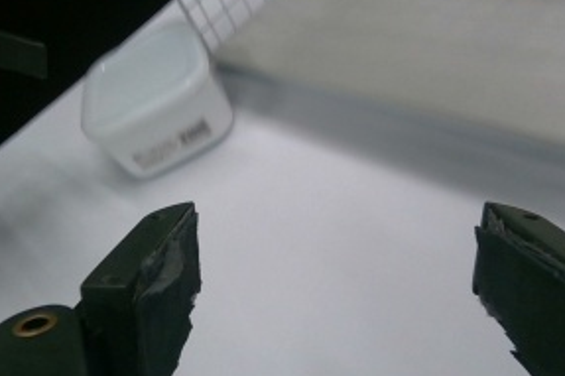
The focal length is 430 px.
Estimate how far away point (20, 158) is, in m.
0.470
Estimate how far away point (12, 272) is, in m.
0.359
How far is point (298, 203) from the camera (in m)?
0.296
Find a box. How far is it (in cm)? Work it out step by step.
Pixel: (154, 109)
Edges: (88, 135), (213, 73)
Size in the image = sqrt((213 - 88)**2 + (135 - 73)**2) = 140 px
Physical size ~ 10.6 cm
Distance = focal length * physical size / size in the image = 430 * 10.6 / 140 = 32.6 cm
